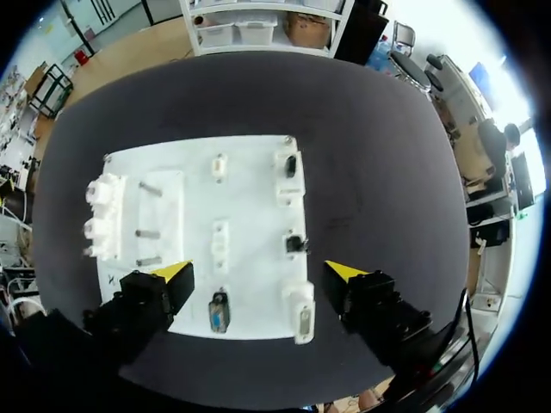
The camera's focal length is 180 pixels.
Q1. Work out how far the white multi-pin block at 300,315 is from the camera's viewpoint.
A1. 12.9cm.

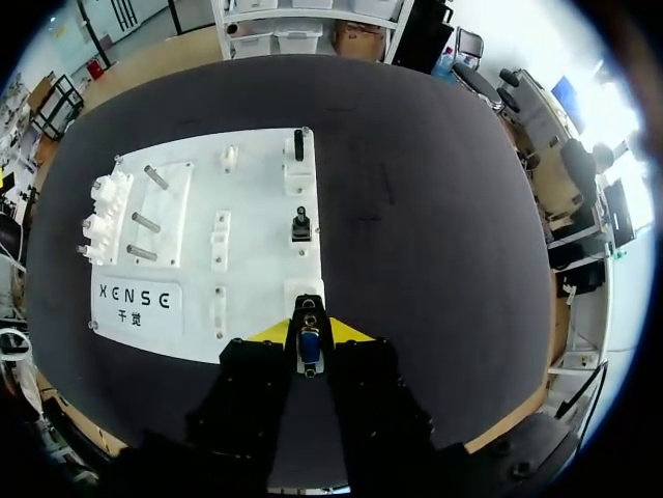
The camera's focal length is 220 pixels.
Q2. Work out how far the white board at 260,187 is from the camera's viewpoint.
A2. 21.3cm.

